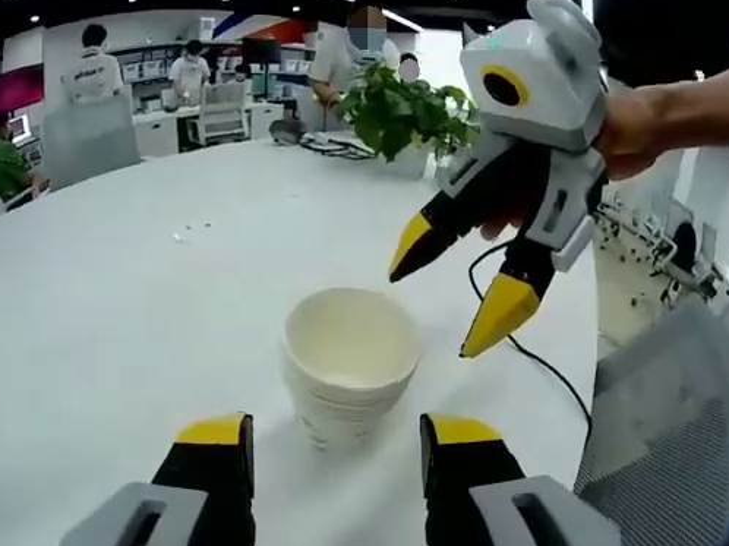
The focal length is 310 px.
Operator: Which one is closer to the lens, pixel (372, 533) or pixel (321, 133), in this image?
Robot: Pixel (372, 533) is in front.
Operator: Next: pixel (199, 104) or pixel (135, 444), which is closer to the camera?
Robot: pixel (135, 444)
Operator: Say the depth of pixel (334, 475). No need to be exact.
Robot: About 19 centimeters from the camera.
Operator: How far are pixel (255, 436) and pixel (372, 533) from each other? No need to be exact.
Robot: Best guess: 12 centimeters.
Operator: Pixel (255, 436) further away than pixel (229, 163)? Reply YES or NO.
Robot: NO
